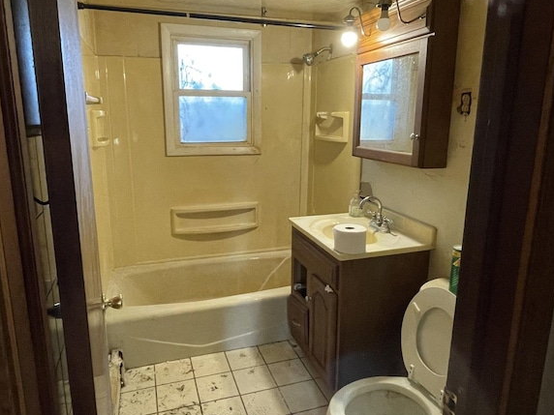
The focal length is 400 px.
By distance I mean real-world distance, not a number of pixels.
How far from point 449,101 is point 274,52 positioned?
5.31 feet

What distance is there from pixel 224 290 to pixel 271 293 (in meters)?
0.73

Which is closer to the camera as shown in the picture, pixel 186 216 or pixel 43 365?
pixel 43 365

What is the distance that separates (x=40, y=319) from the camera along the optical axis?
731 millimetres

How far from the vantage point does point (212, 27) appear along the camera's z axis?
9.18 feet

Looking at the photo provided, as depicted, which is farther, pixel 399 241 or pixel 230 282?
pixel 230 282

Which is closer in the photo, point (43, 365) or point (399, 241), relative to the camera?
point (43, 365)

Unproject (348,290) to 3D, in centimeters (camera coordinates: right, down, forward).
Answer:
(33, 38, 185)

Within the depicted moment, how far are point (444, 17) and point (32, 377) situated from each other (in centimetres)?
182

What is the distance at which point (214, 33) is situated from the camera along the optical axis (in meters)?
2.81

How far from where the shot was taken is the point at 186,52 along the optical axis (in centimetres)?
286

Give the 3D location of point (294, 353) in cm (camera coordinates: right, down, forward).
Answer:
(11, 91, 251)

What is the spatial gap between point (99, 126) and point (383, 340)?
202 cm

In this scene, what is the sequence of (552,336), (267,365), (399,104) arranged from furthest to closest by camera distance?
(267,365)
(399,104)
(552,336)

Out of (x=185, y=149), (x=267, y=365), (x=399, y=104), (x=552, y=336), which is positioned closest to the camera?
(x=552, y=336)

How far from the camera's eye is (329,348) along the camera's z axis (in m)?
1.98

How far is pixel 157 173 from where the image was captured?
2947 mm

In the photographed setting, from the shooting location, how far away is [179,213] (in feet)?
10.0

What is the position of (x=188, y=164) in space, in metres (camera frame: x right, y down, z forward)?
(-0.66, -0.32, 3.00)

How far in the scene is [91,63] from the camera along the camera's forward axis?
8.10 ft

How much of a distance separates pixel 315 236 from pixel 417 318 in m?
0.62

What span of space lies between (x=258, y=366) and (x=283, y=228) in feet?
4.13

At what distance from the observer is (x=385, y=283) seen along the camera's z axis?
1.90 m
